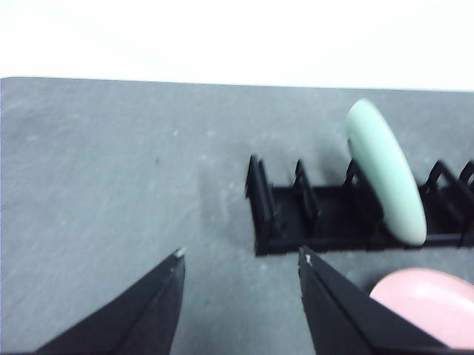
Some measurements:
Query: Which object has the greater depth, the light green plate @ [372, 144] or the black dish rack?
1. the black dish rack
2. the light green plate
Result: 1. the black dish rack
